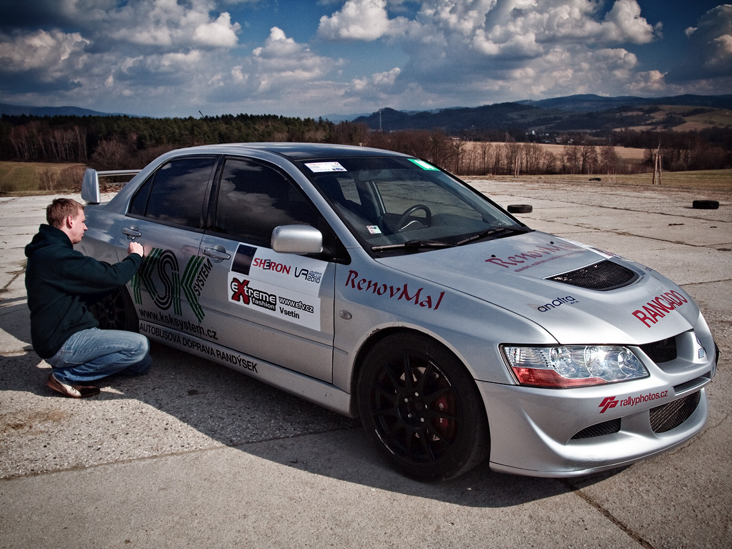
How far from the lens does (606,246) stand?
9.11 metres

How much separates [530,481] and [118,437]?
7.60 feet

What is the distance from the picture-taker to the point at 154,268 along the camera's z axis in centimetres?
410

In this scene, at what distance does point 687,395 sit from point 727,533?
23.1 inches

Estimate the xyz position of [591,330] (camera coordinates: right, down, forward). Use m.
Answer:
(0.99, 0.25, 2.47)

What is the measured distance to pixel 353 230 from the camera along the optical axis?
314 centimetres

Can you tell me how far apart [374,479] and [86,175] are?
3.93 meters

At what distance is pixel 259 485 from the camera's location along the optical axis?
278 centimetres

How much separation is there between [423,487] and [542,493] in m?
0.57

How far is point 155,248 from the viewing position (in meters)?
4.08

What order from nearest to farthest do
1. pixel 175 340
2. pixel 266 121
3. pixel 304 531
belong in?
1. pixel 304 531
2. pixel 175 340
3. pixel 266 121

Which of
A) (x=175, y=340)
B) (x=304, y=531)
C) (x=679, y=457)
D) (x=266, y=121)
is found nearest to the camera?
(x=304, y=531)

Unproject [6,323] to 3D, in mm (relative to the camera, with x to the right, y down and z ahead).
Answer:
(-3518, 479, 5498)

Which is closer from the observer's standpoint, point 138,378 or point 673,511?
point 673,511

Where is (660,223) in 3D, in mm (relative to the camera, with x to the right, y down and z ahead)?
(6288, -1099, 11965)

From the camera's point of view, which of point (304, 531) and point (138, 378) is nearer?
point (304, 531)

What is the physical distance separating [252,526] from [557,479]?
1.53 m

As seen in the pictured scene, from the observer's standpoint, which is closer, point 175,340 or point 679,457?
point 679,457

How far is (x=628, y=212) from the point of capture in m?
13.9

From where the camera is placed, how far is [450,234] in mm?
3435

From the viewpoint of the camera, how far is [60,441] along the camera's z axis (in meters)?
3.22

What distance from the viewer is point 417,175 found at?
402 cm

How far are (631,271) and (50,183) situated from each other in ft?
135
